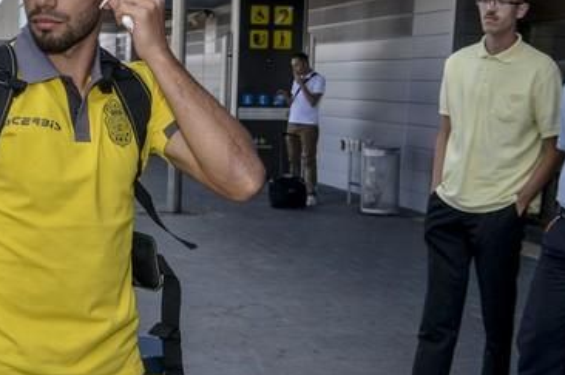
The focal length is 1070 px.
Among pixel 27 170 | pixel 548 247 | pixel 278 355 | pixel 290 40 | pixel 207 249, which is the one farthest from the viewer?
pixel 290 40

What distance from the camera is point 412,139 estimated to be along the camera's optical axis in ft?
45.5

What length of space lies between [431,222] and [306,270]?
15.1ft

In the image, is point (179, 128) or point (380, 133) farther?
point (380, 133)

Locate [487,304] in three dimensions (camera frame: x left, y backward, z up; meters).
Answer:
(-0.87, -4.61, -0.50)

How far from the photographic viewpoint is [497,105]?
4.44 meters

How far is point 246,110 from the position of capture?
14.5 meters

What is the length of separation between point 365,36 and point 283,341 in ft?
31.8

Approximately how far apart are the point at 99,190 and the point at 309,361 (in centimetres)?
421

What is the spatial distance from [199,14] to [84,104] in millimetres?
23800

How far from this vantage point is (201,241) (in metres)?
10.6

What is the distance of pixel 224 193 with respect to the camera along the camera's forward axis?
2422mm

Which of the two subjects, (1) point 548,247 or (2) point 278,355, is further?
(2) point 278,355

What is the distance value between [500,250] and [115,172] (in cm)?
261

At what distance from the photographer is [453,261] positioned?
4568 millimetres

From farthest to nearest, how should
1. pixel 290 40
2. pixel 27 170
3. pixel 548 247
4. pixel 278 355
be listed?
pixel 290 40, pixel 278 355, pixel 548 247, pixel 27 170

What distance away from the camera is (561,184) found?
173 inches

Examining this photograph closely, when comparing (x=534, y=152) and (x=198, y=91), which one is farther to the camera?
(x=534, y=152)

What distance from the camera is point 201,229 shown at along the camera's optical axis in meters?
11.5

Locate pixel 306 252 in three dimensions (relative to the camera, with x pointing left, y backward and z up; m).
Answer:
(-0.23, -10.14, -0.61)

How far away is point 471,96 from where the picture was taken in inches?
177

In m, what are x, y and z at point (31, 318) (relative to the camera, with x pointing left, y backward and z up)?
(0.50, -2.11, -0.26)

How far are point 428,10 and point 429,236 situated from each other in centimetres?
931
